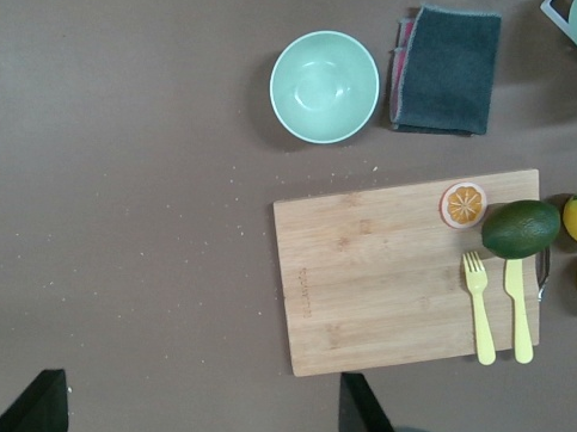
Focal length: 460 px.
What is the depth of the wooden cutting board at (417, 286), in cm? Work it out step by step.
Real size ~ 23.4 cm
Opposite edges: (404, 186), (427, 359)
Size in the image = sqrt((427 - 404)**2 + (359 - 186)**2) = 175 px
Depth = focal length * real size / size in the image = 460 * 23.4 / 175 = 61.5 cm
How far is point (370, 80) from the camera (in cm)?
50.6
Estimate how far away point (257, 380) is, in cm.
63.2
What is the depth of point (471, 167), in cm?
57.4
